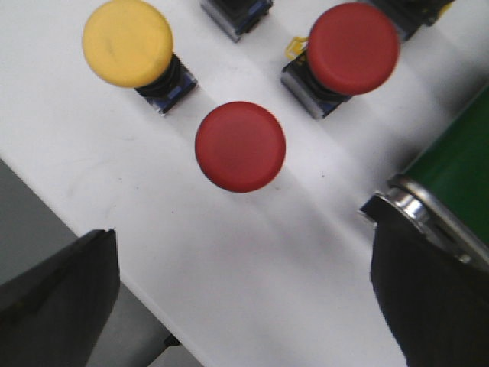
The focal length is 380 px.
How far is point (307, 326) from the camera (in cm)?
22.9
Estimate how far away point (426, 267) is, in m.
0.09
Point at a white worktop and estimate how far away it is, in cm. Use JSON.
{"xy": [153, 222], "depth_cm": 23.0}
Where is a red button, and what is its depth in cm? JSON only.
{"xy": [240, 146], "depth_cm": 15.7}
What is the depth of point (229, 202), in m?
0.23
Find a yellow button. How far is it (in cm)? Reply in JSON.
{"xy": [127, 42], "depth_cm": 15.9}
